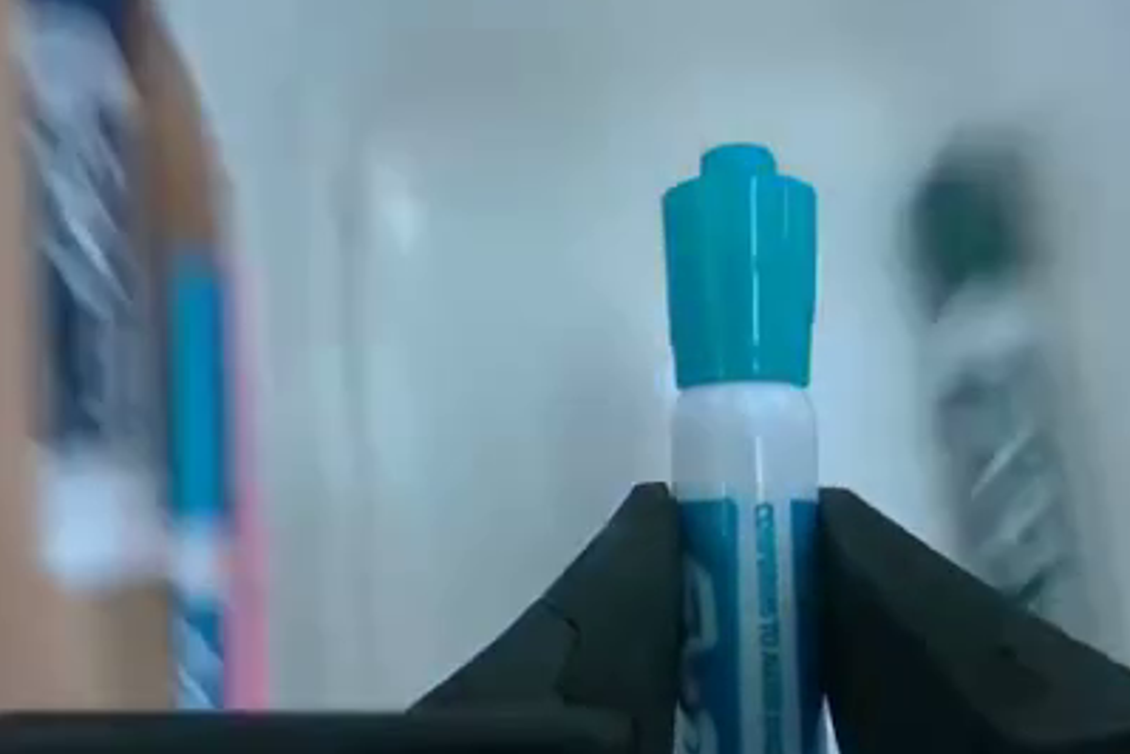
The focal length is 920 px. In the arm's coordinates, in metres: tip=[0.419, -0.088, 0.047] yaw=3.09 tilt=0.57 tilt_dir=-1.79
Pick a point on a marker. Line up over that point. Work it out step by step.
Marker: pixel (740, 460)
Where the gripper would land: (745, 516)
Offset right in the image ≈ -0.004 m
Offset up in the image ≈ 0.005 m
Image right, in the arm's axes = (cos(yaw), sin(yaw)) = (cos(3.09), sin(3.09)) = (-0.999, 0.052)
Image up, in the arm's axes = (-sin(yaw), cos(yaw)) = (-0.052, -0.999)
Move = offset right × image right + offset up × image up = -0.004 × (-0.999, 0.052) + 0.005 × (-0.052, -0.999) = (0.004, -0.005) m
Goal = tip + move = (0.419, -0.088) + (0.004, -0.005) = (0.423, -0.093) m
Length of the move = √(0.004² + (-0.005)²) = 0.006 m
Lined up already (within 0.02 m)? 0.006 < 0.02, so yes
